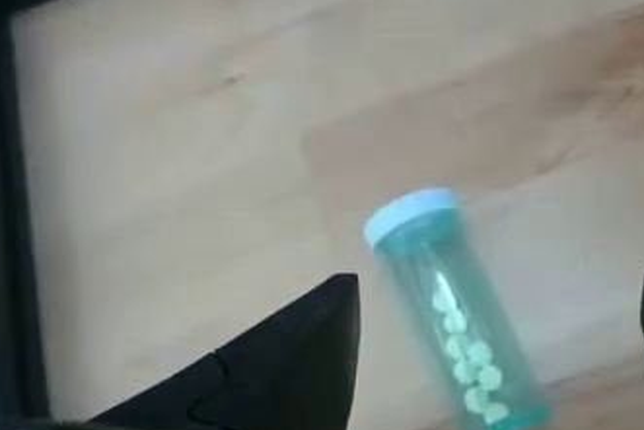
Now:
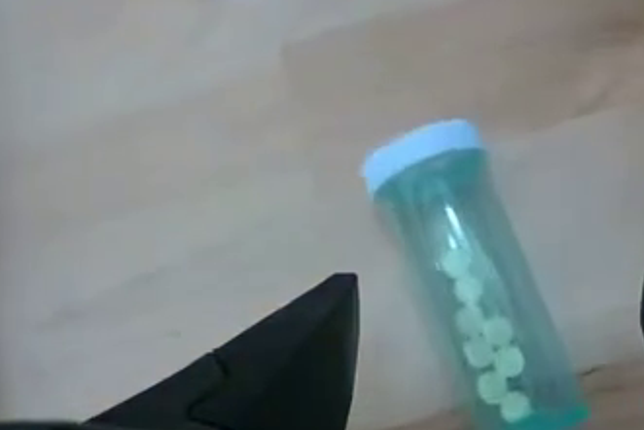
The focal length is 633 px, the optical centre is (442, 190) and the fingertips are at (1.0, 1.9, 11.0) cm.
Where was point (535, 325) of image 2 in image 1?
[507, 349]
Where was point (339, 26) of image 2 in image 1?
[345, 113]
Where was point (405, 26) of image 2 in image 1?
[397, 109]
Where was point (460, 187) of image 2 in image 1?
[439, 242]
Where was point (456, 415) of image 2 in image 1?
[448, 423]
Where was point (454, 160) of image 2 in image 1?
[432, 220]
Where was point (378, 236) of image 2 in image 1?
[380, 282]
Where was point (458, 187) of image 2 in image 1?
[437, 242]
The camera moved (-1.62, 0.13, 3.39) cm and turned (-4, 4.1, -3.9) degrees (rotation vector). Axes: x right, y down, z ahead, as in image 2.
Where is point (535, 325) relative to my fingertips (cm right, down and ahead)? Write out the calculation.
Match in image 1: (507, 349)
Lens distortion: small
Corrected for the turn = (507, 349) rotated by (4, -4.1, 3.9) degrees = (452, 305)
Shift in x = 452 - 535 = -83 px
Pixels from centre = 452 - 442 = 10 px
Depth = (focal length * move right - pixels from centre * move ahead) / shift = (633 * (-1.62) - 10 * 3.39) / (-83) = (-1025.46 - 33.9) / (-83) = -1059.36 / (-83) = 12.8 cm
Right of the camera = (x - centre x) * depth / focal length = (535 - 442) * 12.8 / 633 = 1.9 cm
Down from the camera = (y - centre y) * depth / focal length = (325 - 190) * 12.8 / 633 = 2.7 cm
From the fingertips = (right, down, depth) - fingertips = (1.9, 2.7, 12.8) - (1.0, 1.9, 11.0) = (0.9, 0.8, 1.8) cm
If I closed now, would that point be between the fingertips? maybe
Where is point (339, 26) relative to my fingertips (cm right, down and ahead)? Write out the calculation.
Match in image 1: (345, 113)
Lens distortion: small
Corrected for the turn = (345, 113) rotated by (4, -4.1, 3.9) degrees = (304, 58)
Shift in x = 304 - 339 = -35 px
Pixels from centre = 304 - 442 = -138 px
Depth = (focal length * move right - pixels from centre * move ahead) / shift = (633 * (-1.62) - (-138) * 3.39) / (-35) = (-1025.46 - (-467.82)) / (-35) = -557.64 / (-35) = 15.9 cm
Right of the camera = (x - centre x) * depth / focal length = (339 - 442) * 15.9 / 633 = -2.6 cm
Down from the camera = (y - centre y) * depth / focal length = (26 - 190) * 15.9 / 633 = -4.1 cm
From the fingertips = (right, down, depth) - fingertips = (-2.6, -4.1, 15.9) - (1.0, 1.9, 11.0) = (-3.6, -6.0, 4.9) cm
If I closed now, would that point be between the fingertips? no
